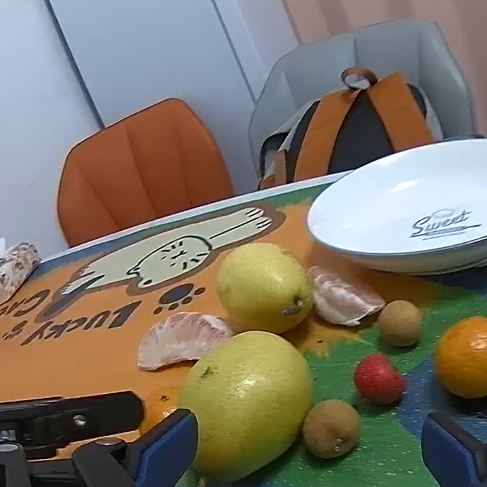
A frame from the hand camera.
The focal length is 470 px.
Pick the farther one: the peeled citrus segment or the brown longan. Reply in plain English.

The peeled citrus segment lies farther out.

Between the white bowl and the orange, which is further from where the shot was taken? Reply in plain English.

Farther: the white bowl

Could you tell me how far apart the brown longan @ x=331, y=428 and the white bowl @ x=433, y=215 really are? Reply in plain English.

Looks like 9.2 inches.

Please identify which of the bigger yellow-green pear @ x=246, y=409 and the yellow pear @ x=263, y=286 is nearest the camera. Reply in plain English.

The bigger yellow-green pear.

